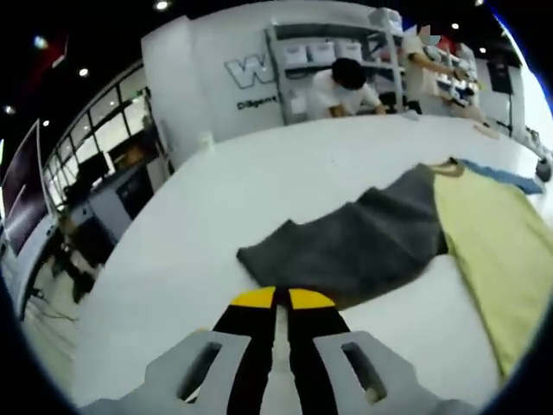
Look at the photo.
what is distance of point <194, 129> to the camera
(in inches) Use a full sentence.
From the viewpoint of this photo, point <194, 129> is 79.9 in away.
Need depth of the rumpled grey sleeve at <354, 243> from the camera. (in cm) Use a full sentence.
The camera sees the rumpled grey sleeve at <354, 243> at a depth of 16.7 cm.
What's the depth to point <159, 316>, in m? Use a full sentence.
Relative to the camera, point <159, 316> sits at a depth of 0.142 m.
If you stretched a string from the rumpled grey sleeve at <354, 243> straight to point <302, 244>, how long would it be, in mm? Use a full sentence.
The segment joining the rumpled grey sleeve at <354, 243> and point <302, 244> has a length of 52 mm.
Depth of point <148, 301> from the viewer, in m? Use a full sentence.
The distance between the lens and point <148, 301> is 0.159 m.
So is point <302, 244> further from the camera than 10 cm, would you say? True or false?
true
